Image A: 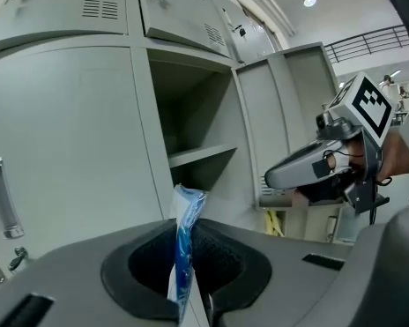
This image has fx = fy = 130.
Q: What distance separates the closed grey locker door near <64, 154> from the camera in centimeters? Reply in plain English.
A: Approximately 11.1 cm.
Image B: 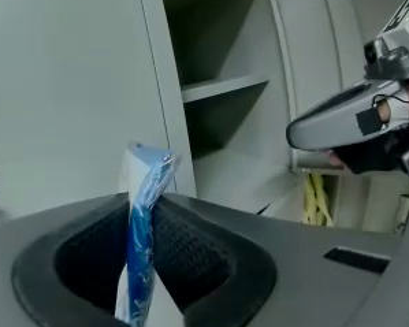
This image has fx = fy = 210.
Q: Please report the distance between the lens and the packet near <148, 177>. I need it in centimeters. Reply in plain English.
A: Its depth is about 9.4 cm.
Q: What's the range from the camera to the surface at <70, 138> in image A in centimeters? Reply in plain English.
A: The depth is 11.5 cm.
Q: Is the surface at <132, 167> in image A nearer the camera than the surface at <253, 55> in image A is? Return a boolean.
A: True
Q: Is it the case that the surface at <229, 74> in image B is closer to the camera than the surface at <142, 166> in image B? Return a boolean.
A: False
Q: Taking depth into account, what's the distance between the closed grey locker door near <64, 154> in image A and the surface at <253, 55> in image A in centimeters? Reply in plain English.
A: Close to 61.7 cm.
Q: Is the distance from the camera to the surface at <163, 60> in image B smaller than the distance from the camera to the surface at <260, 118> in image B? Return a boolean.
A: True
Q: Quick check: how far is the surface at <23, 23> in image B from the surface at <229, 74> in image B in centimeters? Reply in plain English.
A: Around 48.6 cm, point to point.
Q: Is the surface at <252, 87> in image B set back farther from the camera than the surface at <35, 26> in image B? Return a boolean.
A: True
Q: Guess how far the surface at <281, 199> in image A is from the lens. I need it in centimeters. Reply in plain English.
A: About 37.1 cm from the camera.
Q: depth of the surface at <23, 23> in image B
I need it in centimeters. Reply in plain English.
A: I'd say 12.0 cm.
